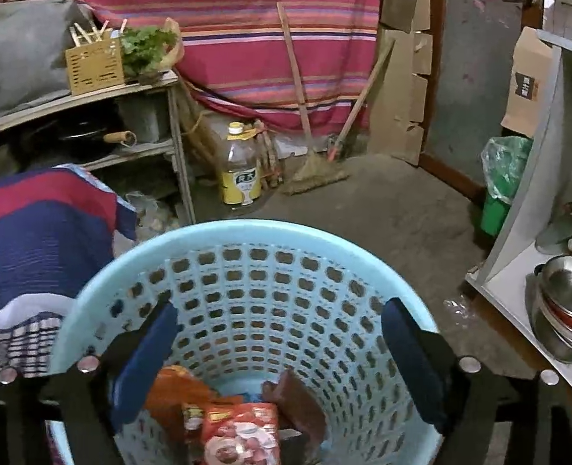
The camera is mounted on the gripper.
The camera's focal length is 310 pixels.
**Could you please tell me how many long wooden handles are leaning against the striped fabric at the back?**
Two

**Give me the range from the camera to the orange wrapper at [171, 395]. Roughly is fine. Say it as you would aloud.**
twenty-three centimetres

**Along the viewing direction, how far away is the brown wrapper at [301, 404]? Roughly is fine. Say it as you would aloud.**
thirty centimetres

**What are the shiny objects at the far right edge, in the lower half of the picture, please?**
Metal bowls

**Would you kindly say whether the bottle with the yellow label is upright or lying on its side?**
Upright

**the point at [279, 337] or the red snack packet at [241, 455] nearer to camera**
the red snack packet at [241, 455]

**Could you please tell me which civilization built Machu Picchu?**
The Inca

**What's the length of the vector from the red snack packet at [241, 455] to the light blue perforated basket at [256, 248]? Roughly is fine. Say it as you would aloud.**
nineteen centimetres

